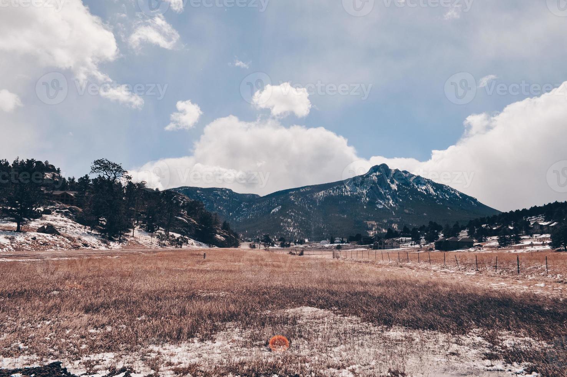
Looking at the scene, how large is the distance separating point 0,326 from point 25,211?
171ft

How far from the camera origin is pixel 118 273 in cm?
2028

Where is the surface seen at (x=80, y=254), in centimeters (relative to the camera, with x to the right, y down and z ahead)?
(-2656, 860, 3556)

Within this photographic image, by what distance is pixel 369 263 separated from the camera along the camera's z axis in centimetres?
4622

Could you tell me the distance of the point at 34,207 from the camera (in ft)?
164

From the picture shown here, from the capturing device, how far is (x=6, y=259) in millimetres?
25156

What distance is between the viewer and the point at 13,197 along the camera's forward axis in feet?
153

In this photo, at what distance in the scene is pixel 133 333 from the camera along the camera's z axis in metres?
8.57

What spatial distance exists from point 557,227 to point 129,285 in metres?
97.4

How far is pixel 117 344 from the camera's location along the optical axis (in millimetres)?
7715

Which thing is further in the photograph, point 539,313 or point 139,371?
point 539,313

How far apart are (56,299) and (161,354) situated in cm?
794

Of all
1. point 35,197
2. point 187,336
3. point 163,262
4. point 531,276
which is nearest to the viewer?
point 187,336

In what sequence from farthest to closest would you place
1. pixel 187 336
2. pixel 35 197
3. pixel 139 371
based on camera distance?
pixel 35 197
pixel 187 336
pixel 139 371

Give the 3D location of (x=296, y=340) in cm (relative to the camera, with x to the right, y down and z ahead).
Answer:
(42, 479, 860)

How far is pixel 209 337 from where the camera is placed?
865cm

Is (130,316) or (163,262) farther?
(163,262)

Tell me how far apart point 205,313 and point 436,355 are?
26.8 feet

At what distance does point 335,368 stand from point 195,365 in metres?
3.42

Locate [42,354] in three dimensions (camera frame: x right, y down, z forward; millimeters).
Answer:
(-6063, 4172, 6840)

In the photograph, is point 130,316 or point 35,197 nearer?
point 130,316

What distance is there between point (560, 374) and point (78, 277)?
73.5 ft

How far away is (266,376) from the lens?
630 centimetres
